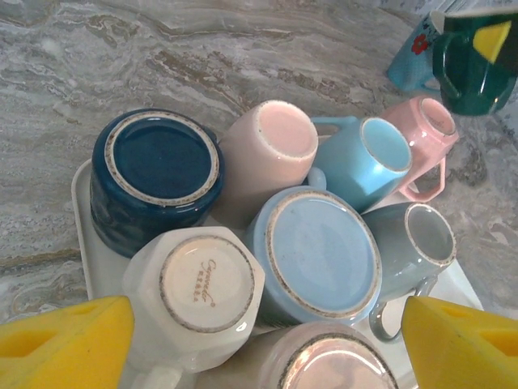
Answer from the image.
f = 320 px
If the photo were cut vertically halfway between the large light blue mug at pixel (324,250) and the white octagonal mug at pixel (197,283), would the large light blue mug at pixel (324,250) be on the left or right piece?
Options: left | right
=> right
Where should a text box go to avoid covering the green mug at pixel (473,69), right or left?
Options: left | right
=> left
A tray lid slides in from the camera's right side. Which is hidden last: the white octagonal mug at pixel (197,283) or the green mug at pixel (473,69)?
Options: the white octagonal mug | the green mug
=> the white octagonal mug
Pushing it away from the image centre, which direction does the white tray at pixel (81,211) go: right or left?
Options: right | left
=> left
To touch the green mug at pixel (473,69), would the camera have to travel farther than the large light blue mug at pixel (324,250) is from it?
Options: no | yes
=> yes
